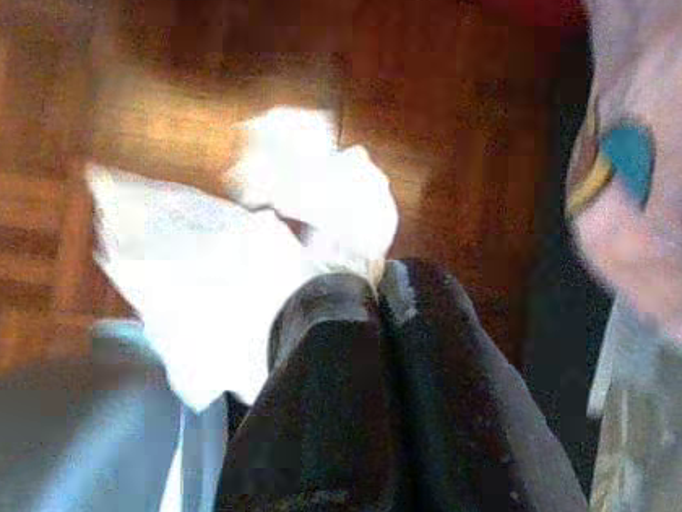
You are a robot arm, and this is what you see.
measured depth of point (255, 278):
11.7cm
measured depth of point (439, 83):
64.4cm
measured depth of point (658, 283):
33.4cm
measured depth of point (190, 93):
63.2cm
measured depth of point (658, 142):
34.6cm
measured depth of point (374, 355):
7.0cm
viewer distance to point (601, 163):
38.2cm
